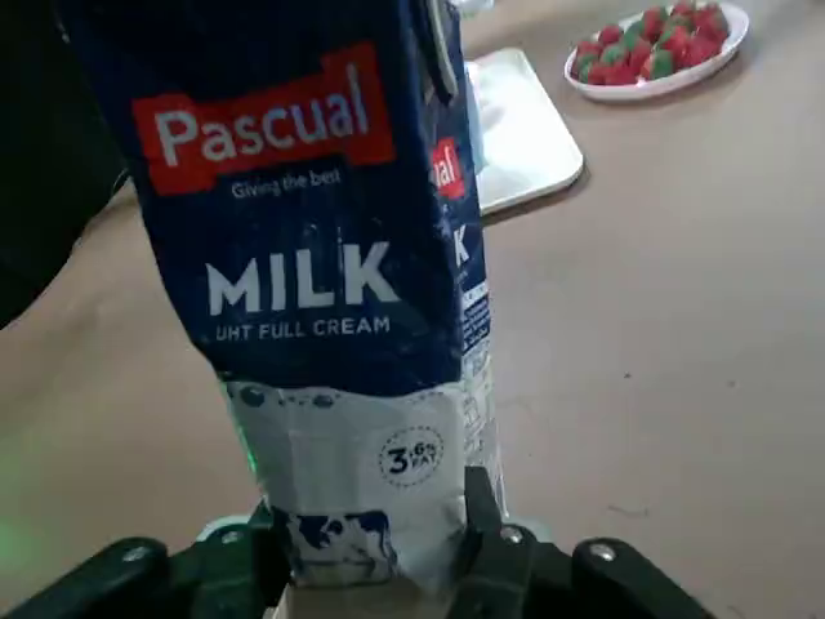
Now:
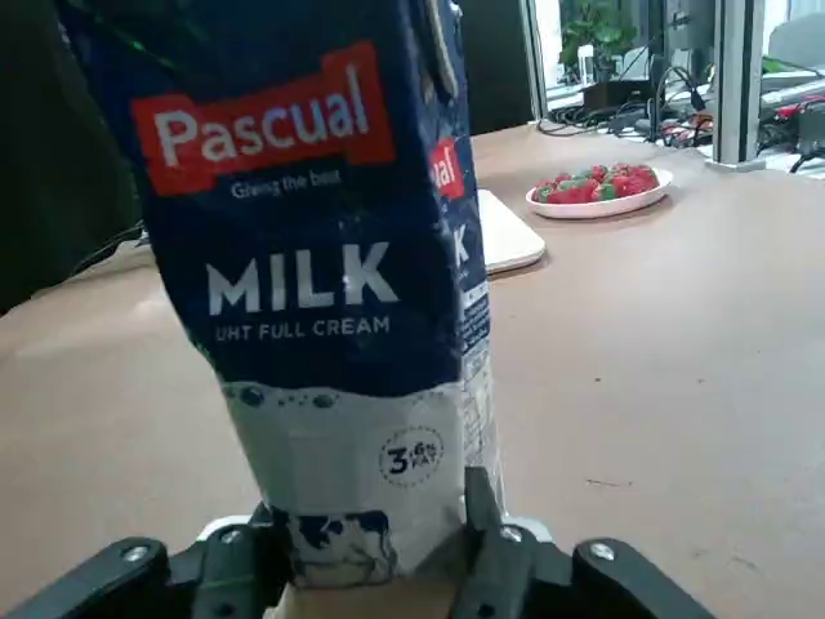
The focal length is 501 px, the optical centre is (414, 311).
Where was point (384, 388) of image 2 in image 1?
moved
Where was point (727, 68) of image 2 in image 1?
out of view
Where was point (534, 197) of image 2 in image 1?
[573, 72]
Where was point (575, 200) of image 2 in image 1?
[622, 79]
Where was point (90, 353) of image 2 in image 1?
[157, 313]
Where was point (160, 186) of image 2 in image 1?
on the gripper
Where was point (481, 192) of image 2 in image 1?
[513, 55]
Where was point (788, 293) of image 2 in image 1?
out of view
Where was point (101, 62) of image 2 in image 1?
on the gripper
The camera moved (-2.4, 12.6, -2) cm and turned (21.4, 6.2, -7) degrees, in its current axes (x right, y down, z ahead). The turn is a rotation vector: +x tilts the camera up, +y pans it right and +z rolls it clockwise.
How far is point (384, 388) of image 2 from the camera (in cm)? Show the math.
Same point in image 1: it moved, so can't triangulate
Estimated depth ≈ 9.1 cm
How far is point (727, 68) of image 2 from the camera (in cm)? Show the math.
Same point in image 1: out of view, so can't triangulate
Estimated depth ≈ 63.1 cm
